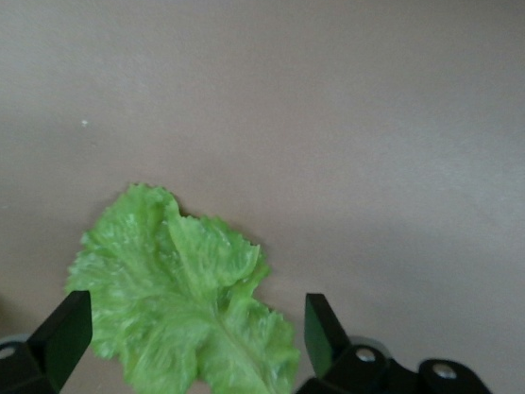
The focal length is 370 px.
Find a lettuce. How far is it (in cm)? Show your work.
Pixel: (171, 280)
Opposite edges: (66, 289), (254, 289)
Apparent span = 254 − 66 = 188 px
Real span ≈ 11.8 cm
Depth = focal length × real span ÷ apparent span = 370 × 11.8 ÷ 188 = 23.2 cm
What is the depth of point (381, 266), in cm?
23.0
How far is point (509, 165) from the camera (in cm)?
22.6
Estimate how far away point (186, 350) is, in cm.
21.2
